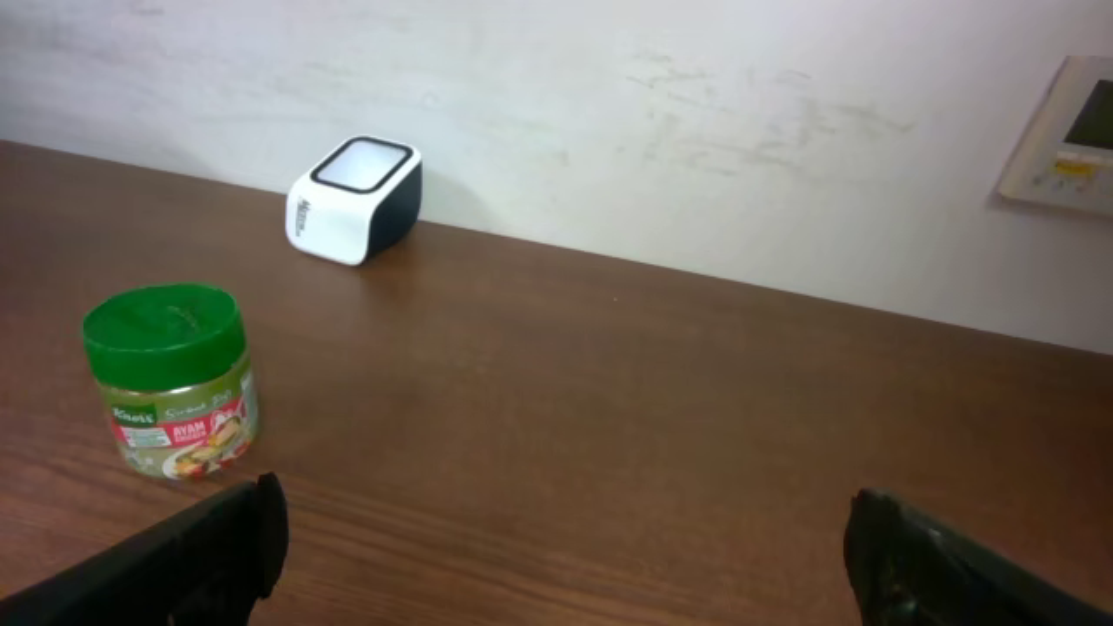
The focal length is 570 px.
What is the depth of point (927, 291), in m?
0.599
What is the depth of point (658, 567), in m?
0.290
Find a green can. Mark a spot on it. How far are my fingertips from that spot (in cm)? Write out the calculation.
Where the fingertips would meet: pixel (550, 518), depth ≈ 9.5 cm
Green can: pixel (164, 331), depth ≈ 26.7 cm
Forward = object depth - fingertip depth = 26.7 - 9.5 = 17.2 cm
Right of the fingertips ≈ -18.4 cm
Down from the fingertips ≈ -2.5 cm
Total distance = √(forward² + right² + down²) = √(17.2² + (-18.4)² + (-2.5)²) = 25.3 cm
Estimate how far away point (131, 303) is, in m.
0.279
